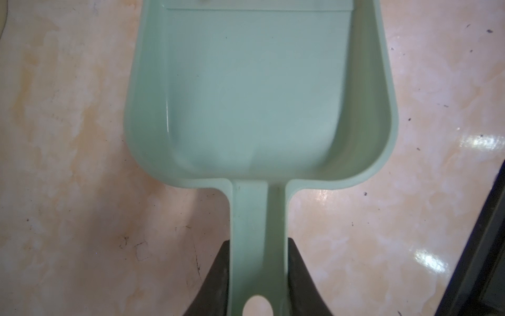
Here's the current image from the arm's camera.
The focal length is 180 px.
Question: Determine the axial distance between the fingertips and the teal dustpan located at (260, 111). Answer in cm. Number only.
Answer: 6.2

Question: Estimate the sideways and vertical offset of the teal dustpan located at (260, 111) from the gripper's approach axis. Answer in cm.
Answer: right: 0.6 / up: 5.5

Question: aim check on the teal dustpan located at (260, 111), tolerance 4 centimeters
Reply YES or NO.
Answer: NO

